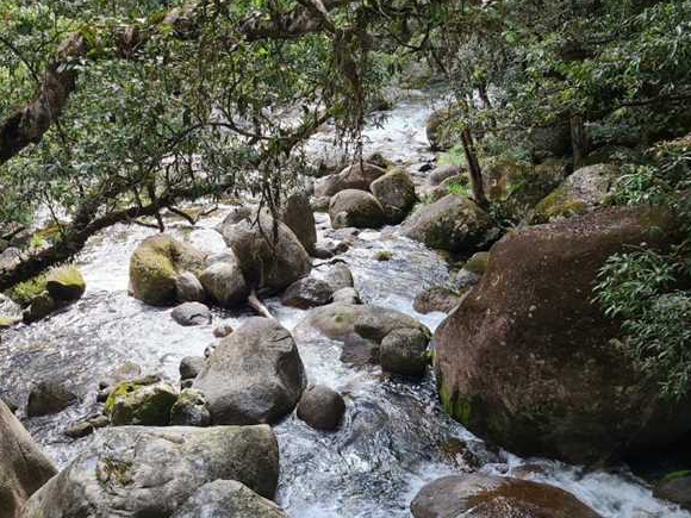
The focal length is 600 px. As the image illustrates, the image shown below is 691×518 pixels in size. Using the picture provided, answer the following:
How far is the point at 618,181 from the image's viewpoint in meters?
5.68

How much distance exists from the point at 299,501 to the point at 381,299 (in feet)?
20.6

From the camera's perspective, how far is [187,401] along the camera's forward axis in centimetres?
847

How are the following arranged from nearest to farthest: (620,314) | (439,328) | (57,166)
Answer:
(57,166), (620,314), (439,328)

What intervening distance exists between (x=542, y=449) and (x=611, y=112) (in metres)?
5.70

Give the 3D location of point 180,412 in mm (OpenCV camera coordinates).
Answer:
(-2360, 2197, 8380)

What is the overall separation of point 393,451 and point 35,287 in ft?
29.1

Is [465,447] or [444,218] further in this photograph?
[444,218]

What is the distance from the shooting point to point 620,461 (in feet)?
25.2

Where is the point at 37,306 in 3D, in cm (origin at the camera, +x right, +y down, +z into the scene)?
(-666, 103, 1247)

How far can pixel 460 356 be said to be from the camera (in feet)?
28.0

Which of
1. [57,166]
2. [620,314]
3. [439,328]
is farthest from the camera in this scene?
[439,328]

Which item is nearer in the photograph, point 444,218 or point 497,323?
point 497,323

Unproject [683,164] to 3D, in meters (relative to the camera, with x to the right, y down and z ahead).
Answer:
(2.81, -0.78, 5.27)

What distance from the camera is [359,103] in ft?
13.5

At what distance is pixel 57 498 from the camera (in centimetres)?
605

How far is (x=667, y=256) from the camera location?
550 centimetres

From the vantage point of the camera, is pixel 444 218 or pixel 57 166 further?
pixel 444 218

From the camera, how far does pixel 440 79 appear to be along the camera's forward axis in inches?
367

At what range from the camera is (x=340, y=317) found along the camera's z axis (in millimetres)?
11338

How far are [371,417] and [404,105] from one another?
23466mm

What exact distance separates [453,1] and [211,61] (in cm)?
166

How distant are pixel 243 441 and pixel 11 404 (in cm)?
490
